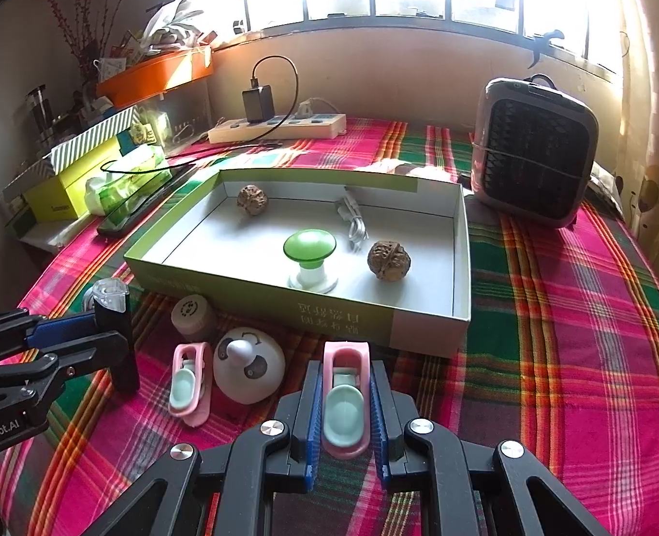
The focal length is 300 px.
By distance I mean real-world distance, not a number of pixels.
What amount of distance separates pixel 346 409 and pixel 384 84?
1.895ft

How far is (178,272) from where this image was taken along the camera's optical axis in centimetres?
17.6

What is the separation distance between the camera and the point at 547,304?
0.170 m

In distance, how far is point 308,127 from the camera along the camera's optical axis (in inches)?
17.06

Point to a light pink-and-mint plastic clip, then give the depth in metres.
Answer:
(344, 396), 0.101 metres

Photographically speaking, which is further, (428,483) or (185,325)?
(185,325)

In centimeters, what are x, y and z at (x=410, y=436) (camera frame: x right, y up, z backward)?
(2.2, -4.7, -7.1)

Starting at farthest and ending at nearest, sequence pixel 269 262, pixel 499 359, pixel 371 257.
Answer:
1. pixel 269 262
2. pixel 371 257
3. pixel 499 359

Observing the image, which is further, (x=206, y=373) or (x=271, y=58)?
(x=271, y=58)

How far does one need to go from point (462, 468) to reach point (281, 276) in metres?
0.174

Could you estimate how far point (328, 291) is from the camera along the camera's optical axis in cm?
19.4

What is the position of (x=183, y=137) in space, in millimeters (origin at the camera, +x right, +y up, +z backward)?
(-327, 297, -563)

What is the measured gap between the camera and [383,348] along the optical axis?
16.2 centimetres

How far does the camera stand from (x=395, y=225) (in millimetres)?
244

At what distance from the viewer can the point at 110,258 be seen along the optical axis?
26.3 cm

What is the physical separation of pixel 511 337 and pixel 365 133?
0.401 meters

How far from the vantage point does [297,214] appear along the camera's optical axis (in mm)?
268

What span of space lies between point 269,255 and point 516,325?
186 millimetres
